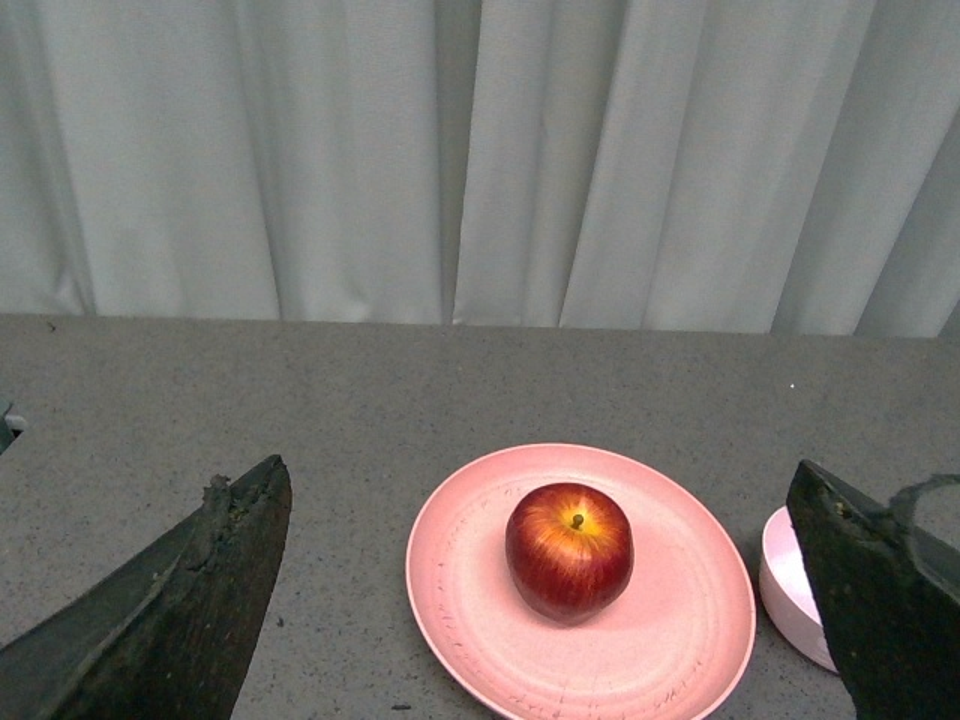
Input: With the plate at pixel (665, 653) as the reference, is the apple down or up on screen?
Output: Up
Input: How should the gripper move sideways to line up with the plate at pixel (665, 653): to the left or to the right?
Output: Right
Input: Would shifting the apple to the right be the way to align it with the stationary gripper?
Output: No
Input: For the bowl at pixel (785, 585), the stationary target, which direction must the apple be moved horizontally in the image?
Output: Right
Input: If the camera-carrying gripper advances 10 cm, do the fingertips travel past the point even with the apple?
Output: No
